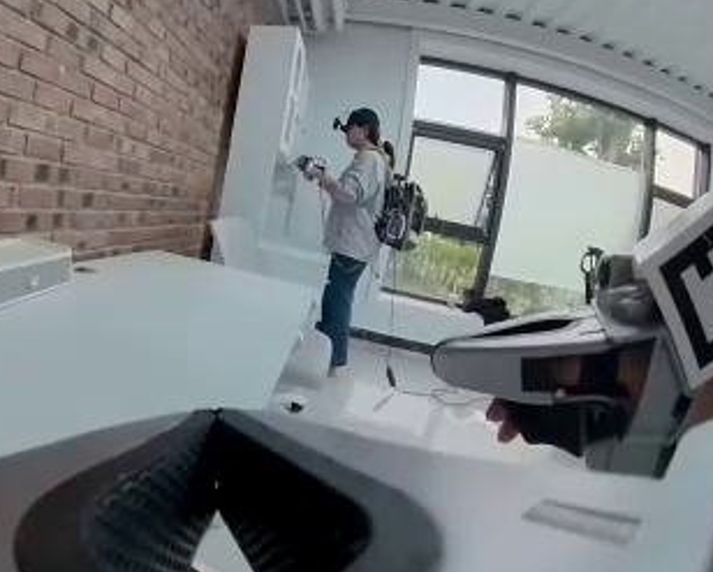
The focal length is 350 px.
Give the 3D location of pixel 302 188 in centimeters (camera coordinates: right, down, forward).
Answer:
(-42.3, -80.7, 285.2)

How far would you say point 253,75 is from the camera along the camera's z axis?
151.5 centimetres

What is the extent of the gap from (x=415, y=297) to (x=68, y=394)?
319.8 centimetres

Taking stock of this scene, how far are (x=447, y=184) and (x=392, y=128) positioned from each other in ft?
2.506

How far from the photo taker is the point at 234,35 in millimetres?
1441

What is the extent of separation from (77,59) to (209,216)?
1199mm

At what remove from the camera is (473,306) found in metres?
3.280

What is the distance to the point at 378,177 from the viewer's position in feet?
6.384

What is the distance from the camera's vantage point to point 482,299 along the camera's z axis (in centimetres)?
331.8

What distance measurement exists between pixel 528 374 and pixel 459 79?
364.9cm

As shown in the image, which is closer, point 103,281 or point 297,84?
point 103,281

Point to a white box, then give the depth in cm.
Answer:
[5,269], 34.6 cm

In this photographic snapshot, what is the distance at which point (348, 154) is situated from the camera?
2881 millimetres

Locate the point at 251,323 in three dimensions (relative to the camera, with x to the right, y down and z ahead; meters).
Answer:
(-0.201, 0.076, 0.671)

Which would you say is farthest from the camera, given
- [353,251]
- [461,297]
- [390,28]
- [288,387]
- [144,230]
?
[461,297]

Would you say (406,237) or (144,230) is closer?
(144,230)

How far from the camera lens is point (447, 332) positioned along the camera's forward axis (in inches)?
125.91

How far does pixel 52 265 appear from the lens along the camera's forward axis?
46.6 cm
